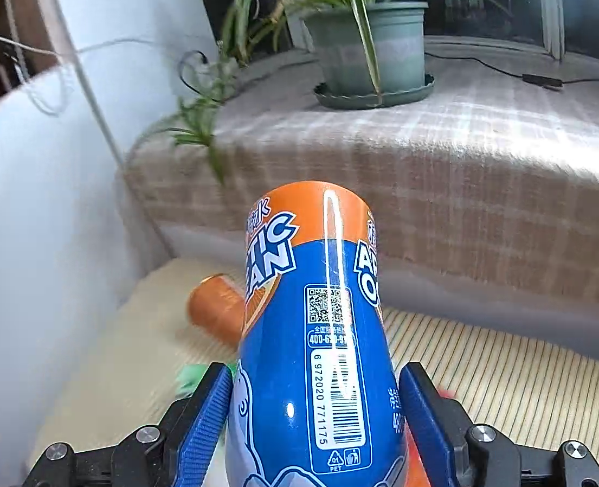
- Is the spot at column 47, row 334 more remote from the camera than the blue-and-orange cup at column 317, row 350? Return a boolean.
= true
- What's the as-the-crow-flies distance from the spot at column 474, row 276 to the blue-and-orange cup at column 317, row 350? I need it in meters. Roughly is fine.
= 0.28
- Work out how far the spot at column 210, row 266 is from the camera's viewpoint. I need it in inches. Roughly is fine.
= 20
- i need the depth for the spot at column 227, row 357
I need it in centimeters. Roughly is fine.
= 36
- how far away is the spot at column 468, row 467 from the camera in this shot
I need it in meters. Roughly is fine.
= 0.05
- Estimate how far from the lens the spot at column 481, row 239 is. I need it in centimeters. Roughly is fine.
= 27
